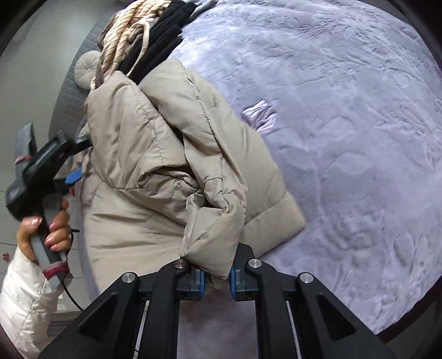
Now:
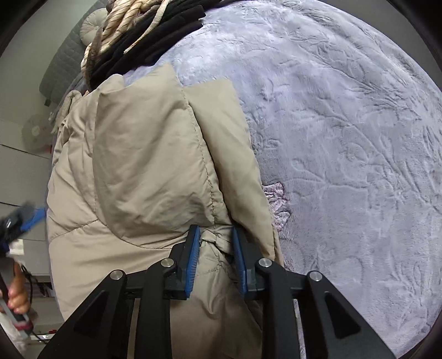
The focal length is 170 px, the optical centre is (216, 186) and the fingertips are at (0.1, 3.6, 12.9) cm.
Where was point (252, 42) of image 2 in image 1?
[221, 36]
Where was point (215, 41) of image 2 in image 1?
[195, 45]
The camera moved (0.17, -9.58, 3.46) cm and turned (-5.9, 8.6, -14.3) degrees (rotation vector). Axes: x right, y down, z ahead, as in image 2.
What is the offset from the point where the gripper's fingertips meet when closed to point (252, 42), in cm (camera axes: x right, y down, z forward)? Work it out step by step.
In image 1: (221, 36)
Lens distortion: too large to triangulate
Depth by eye ≈ 15.4 cm
Right of the camera ≈ 4.6 cm
Down from the camera ≈ -18.3 cm
Offset = (right, down, depth) - fingertips = (4.6, -18.3, 15.4) - (0.1, 3.6, 12.9) = (4.5, -21.9, 2.5) cm
Between the fingers? no
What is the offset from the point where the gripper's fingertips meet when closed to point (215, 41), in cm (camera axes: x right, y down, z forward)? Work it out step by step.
In image 1: (195, 45)
Lens distortion: too large to triangulate
Depth by eye ≈ 17.6 cm
Right of the camera ≈ -0.3 cm
Down from the camera ≈ -20.9 cm
Offset = (right, down, depth) - fingertips = (-0.3, -20.9, 17.6) - (0.1, 3.6, 12.9) = (-0.4, -24.5, 4.7) cm
Between the fingers? no
